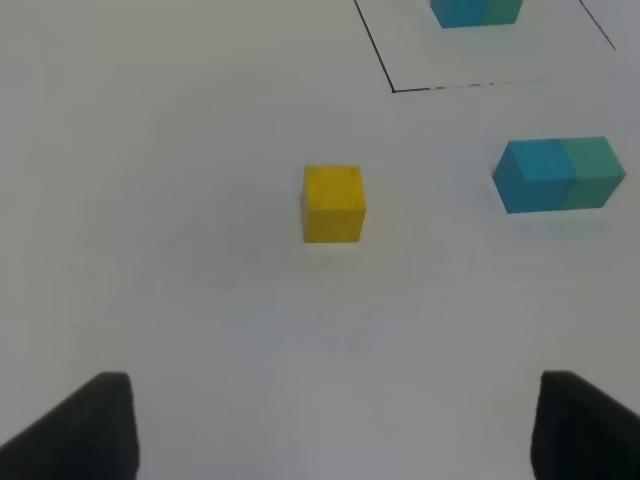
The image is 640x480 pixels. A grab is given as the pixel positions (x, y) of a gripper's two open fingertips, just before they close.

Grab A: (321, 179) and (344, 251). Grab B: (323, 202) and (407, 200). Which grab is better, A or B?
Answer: A

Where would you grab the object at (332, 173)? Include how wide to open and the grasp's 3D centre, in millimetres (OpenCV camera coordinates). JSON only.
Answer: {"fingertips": [[288, 214], [373, 213]], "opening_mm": 63, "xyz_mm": [4, -22, 446]}

